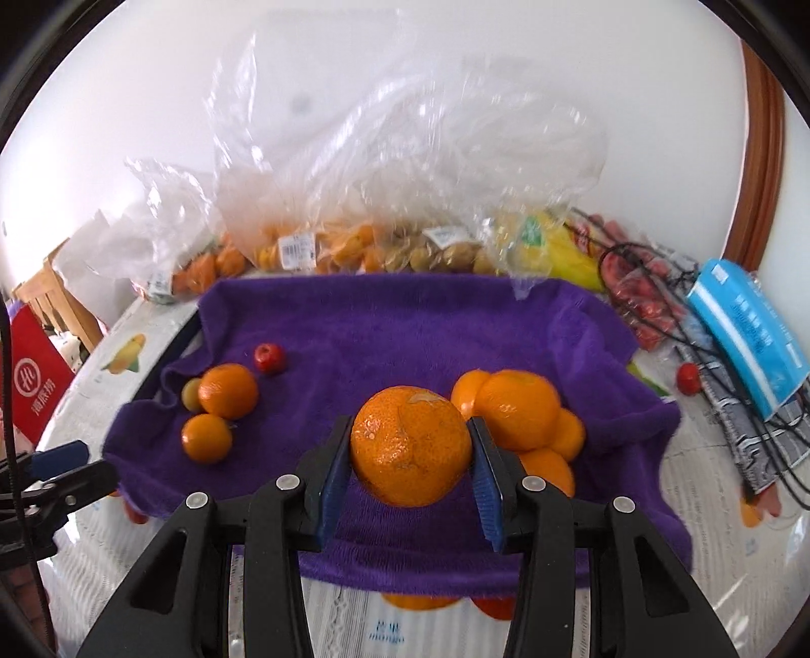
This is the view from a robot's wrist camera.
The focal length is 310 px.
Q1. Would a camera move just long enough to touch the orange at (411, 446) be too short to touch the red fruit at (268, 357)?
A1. yes

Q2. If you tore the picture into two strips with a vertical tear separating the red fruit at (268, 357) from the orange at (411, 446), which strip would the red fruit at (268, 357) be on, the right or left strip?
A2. left

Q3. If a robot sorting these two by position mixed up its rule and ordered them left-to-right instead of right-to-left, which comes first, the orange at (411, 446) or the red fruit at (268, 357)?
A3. the red fruit

